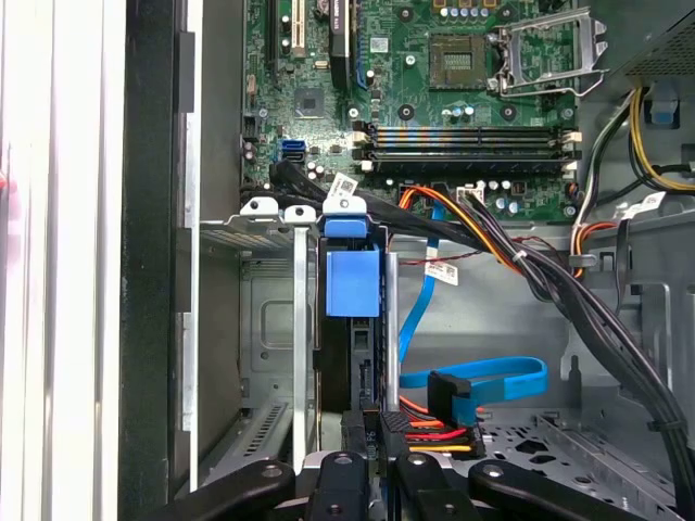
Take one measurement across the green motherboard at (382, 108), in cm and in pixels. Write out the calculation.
Real size ≈ 24.4 cm
Edge pixels: (245, 107), (575, 111)
Size in pixels = √((575 - 245)² + (111 - 107)²) = 330 px
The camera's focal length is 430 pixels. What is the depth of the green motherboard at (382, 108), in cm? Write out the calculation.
Distance = focal length × real size / size in pixels = 430 × 24.4 / 330 = 31.8 cm
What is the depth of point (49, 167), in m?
0.342
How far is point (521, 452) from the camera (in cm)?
26.9
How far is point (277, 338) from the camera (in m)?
0.326
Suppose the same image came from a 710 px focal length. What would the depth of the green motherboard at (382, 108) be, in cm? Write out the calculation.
Distance = focal length × real size / size in pixels = 710 × 24.4 / 330 = 52.5 cm
